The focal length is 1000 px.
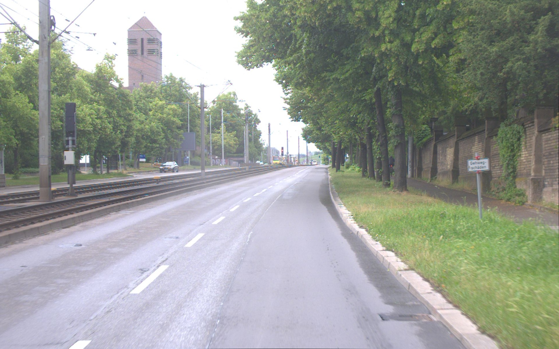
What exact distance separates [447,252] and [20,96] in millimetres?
47170

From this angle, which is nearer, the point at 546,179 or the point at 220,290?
the point at 220,290

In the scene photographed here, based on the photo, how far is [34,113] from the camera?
215 feet

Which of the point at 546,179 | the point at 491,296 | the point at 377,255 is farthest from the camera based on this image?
the point at 546,179

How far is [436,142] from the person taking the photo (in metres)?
59.7

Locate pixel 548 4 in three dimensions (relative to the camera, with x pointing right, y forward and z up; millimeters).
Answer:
(7030, 25891, 4305)

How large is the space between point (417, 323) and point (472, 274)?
136 centimetres

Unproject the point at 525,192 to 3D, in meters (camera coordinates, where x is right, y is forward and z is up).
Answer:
(7.43, 29.83, -0.64)

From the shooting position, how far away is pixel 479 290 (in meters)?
9.67

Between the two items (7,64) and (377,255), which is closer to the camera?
(377,255)

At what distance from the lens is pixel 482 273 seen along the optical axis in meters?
10.4

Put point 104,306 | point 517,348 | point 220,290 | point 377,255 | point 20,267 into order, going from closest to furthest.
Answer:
point 517,348 < point 104,306 < point 220,290 < point 20,267 < point 377,255

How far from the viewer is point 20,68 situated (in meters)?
65.8

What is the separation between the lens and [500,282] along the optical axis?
9.92 meters

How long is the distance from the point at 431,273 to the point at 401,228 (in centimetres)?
585

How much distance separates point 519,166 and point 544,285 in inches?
883

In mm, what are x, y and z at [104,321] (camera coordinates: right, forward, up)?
(-1638, 9444, -1419)

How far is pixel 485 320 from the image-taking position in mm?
8609

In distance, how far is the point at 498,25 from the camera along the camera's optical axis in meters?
26.8

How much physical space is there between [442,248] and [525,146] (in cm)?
1754

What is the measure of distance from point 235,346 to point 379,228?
11.2 metres

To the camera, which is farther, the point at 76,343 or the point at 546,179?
the point at 546,179

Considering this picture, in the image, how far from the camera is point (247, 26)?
141 ft
